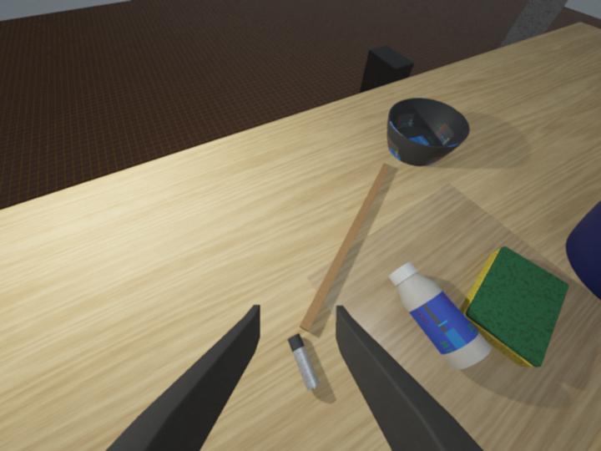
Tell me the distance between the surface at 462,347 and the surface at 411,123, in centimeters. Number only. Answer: 37.0
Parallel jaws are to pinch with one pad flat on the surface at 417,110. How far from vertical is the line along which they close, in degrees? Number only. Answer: 75
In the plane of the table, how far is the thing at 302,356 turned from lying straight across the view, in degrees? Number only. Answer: 65
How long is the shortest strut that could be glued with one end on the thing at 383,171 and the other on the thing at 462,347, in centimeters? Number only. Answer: 5.5
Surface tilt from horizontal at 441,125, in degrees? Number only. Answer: 72
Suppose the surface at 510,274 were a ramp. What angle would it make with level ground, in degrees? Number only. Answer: 0
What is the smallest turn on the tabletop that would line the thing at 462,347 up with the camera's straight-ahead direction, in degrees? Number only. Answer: 30
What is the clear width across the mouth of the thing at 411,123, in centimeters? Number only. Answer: 12.0
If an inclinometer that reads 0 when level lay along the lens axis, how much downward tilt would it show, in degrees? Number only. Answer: 59
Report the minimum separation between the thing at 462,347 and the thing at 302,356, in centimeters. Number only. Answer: 11.7
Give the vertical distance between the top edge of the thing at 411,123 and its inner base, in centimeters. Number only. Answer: 4.5
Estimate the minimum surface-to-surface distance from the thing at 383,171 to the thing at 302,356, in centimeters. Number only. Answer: 0.6
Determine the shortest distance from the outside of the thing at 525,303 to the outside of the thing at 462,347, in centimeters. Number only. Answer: 0.8
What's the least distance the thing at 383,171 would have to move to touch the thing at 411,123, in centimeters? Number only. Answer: 2.4
